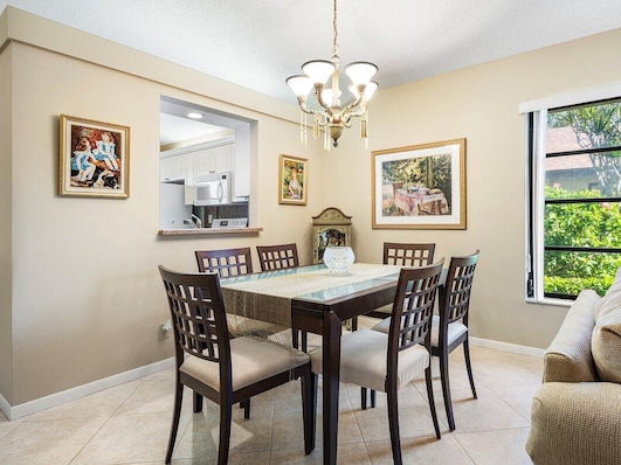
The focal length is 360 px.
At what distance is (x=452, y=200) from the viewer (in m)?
3.40

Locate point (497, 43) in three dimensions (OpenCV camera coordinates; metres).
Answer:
(1.51, -1.52, 2.81)

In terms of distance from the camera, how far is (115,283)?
2.70 meters

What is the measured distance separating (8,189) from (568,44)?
4085 mm

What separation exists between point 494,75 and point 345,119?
1846 millimetres

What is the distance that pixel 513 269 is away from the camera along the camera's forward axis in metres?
3.05

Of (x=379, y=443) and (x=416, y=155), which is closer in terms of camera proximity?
(x=379, y=443)

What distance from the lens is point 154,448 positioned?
1.92m

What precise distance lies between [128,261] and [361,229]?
237 cm

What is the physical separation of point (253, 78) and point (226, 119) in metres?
0.55

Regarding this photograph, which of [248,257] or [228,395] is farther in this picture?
[248,257]

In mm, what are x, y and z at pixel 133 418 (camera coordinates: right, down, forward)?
(-1040, 1105, 2221)

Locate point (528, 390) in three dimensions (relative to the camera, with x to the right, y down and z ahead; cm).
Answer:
(149, 108, 239)

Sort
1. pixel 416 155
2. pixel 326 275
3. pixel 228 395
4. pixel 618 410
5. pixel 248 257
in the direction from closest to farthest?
pixel 618 410, pixel 228 395, pixel 326 275, pixel 248 257, pixel 416 155

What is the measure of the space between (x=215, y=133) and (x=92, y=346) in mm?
3764

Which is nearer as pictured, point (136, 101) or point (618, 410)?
point (618, 410)

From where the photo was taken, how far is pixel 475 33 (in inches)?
105

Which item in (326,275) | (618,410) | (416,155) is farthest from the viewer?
(416,155)

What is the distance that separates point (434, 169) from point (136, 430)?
313cm

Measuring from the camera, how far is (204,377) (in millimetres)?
1653

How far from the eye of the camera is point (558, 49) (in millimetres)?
2800

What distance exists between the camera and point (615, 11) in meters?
2.34

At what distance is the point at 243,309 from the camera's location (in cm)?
184
